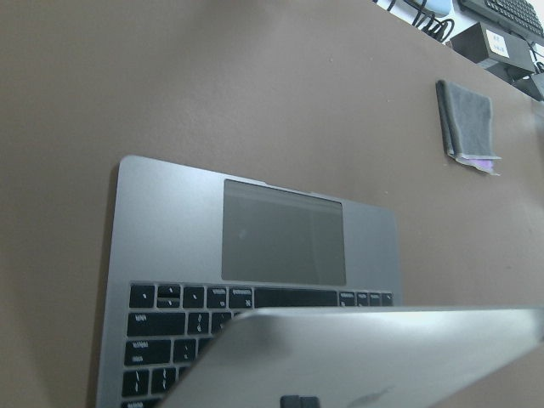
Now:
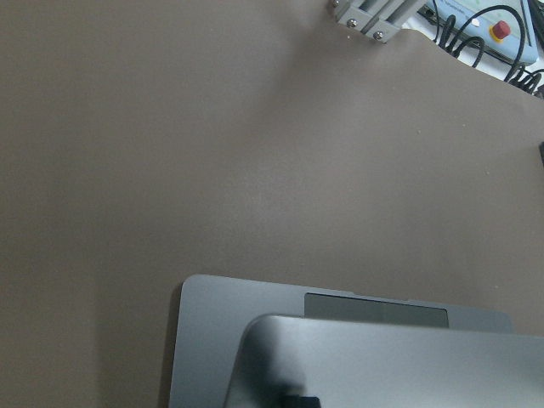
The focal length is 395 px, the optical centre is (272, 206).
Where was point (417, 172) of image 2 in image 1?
[327, 93]
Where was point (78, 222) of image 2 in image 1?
[26, 104]
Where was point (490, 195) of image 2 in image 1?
[389, 119]
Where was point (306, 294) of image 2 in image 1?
[225, 180]
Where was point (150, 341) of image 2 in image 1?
[93, 205]
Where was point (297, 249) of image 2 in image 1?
[219, 146]
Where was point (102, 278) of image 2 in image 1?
[50, 152]
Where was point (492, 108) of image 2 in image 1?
[398, 46]
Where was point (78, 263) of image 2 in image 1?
[28, 138]
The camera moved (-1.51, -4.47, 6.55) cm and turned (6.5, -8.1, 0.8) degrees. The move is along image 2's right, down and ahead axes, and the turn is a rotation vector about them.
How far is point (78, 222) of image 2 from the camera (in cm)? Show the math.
Same point in image 1: (26, 104)
Lens distortion: small
With the camera's turn undone = (26, 104) rotated by (-6.5, 8.1, -0.8) degrees = (101, 159)
Shift in y = 159 - 222 = -63 px
Pixels from centre = 159 - 206 = -47 px
Depth = (focal length × move down - pixels from centre × move ahead) / shift = (395 × (-4.47) - (-47) × 6.55) / (-63) = (-1765.65 - (-307.85)) / (-63) = -1457.8 / (-63) = 23.1 cm
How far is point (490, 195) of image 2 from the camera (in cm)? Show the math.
Same point in image 1: (389, 119)
Lens distortion: small
With the camera's turn undone = (389, 119) rotated by (-6.5, 8.1, -0.8) degrees = (449, 160)
Shift in x = 449 - 490 = -41 px
Pixels from centre = 449 - 272 = 177 px
Depth = (focal length × move right - pixels from centre × move ahead) / shift = (395 × (-1.51) - 177 × 6.55) / (-41) = (-596.45 - 1159.35) / (-41) = -1755.8 / (-41) = 42.8 cm
